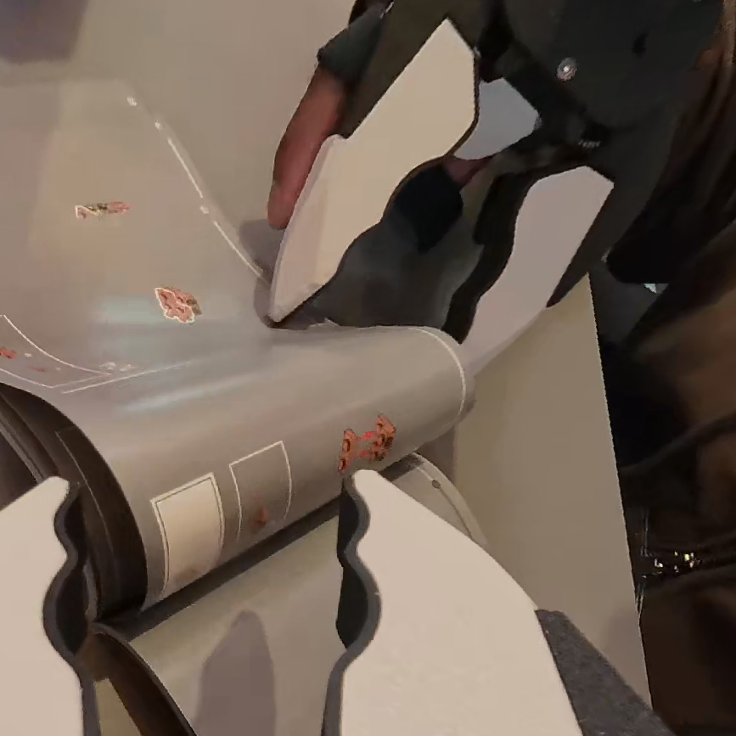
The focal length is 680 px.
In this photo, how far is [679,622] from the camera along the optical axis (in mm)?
340

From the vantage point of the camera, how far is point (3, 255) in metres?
0.211

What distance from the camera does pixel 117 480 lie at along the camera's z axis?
140 millimetres

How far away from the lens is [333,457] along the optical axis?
189 millimetres

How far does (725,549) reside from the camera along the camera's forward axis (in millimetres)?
341

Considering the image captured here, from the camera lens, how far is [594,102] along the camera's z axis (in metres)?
0.247
